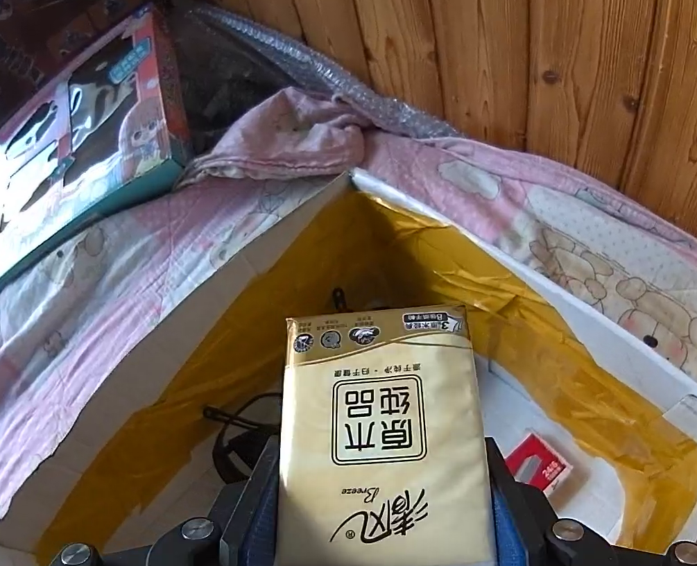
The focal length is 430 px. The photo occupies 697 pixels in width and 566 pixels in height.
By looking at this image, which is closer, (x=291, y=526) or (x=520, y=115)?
(x=291, y=526)

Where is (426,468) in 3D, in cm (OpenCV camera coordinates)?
(1.8, 4.2, 9.0)

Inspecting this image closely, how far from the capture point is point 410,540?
8.1 centimetres

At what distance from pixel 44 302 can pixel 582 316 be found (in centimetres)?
48.8

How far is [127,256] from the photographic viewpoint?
40.6 cm

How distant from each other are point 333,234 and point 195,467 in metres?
0.17

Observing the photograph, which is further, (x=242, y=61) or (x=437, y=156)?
(x=242, y=61)

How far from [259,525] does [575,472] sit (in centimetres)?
20.7

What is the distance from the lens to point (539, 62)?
0.28 metres

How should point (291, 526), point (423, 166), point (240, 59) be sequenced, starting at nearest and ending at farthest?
point (291, 526) < point (423, 166) < point (240, 59)

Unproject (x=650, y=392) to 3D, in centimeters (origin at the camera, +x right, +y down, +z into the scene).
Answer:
(12.1, 4.1, 13.6)

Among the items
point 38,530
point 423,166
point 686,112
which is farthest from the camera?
point 423,166

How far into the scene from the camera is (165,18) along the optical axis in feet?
1.56

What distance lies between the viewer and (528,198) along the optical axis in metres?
0.34

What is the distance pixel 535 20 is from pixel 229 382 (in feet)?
1.07

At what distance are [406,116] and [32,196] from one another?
465 mm

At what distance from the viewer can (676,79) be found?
199mm

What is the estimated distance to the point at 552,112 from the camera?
0.30 metres

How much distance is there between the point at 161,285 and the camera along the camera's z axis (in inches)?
15.21

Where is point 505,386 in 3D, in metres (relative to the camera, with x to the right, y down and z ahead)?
(0.097, 0.063, 0.246)

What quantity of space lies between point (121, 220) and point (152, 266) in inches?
2.59

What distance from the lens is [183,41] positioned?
0.49 meters

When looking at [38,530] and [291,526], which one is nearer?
[291,526]
